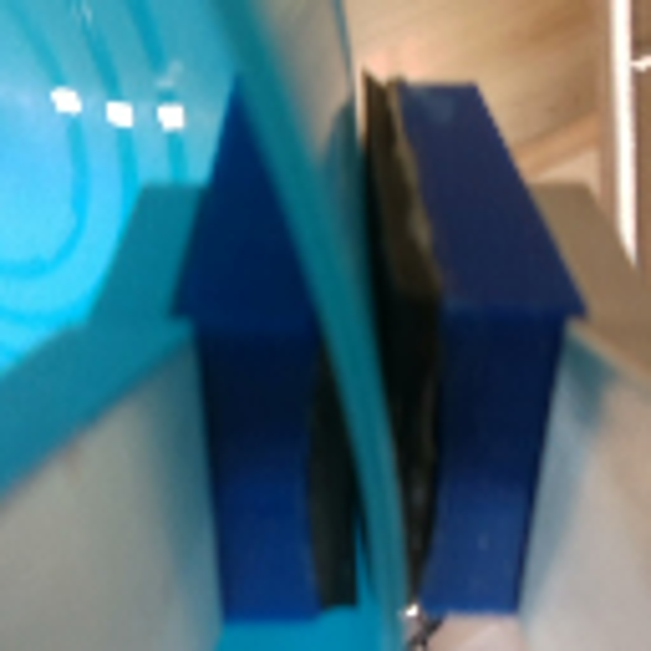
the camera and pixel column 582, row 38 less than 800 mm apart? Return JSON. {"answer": true}
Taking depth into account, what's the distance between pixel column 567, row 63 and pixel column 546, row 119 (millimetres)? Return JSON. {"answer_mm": 42}
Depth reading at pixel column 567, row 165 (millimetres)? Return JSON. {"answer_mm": 643}
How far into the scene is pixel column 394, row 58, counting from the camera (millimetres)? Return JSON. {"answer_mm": 576}
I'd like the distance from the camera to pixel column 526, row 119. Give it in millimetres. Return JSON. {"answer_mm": 618}
